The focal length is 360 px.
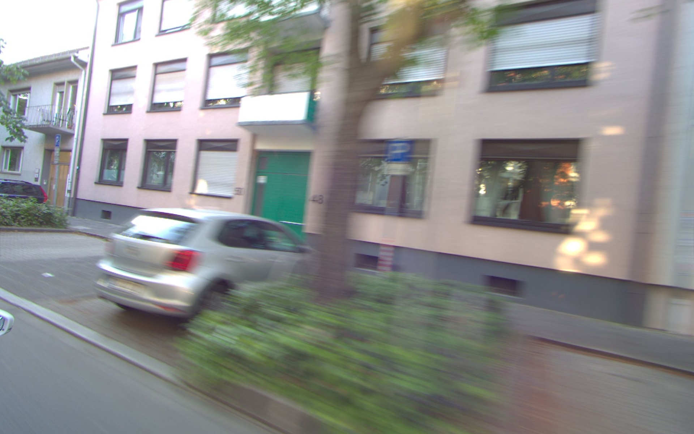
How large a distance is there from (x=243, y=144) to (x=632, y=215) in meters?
10.6

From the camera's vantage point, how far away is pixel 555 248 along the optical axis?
7.55m

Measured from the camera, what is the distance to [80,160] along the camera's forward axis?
16616 mm

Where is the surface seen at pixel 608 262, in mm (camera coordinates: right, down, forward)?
(5203, 691, 7140)

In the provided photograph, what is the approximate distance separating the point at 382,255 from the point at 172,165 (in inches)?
453

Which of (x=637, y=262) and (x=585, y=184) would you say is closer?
(x=637, y=262)

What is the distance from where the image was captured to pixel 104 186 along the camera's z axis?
15607 mm

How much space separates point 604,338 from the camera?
590 centimetres

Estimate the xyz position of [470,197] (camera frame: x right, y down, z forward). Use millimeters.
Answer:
(2896, -670, 8447)

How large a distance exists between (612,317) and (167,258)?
797cm

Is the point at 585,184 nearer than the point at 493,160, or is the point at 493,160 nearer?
the point at 585,184

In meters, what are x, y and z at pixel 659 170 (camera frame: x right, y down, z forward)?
(5.96, -1.03, 6.83)

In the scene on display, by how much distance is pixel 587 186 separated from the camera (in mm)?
7329

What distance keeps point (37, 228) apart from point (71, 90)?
1014 centimetres

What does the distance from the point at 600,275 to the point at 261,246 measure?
6678mm

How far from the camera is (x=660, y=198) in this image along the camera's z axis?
6784 millimetres

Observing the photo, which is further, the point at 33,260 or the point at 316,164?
the point at 316,164

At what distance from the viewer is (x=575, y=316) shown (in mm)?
7296

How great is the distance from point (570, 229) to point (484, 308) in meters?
3.22

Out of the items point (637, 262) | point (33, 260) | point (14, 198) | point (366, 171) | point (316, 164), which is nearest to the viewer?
point (366, 171)

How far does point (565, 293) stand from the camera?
294 inches

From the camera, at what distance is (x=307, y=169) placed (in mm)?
10999

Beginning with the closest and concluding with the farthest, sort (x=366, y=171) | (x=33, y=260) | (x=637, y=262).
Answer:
(x=366, y=171), (x=637, y=262), (x=33, y=260)
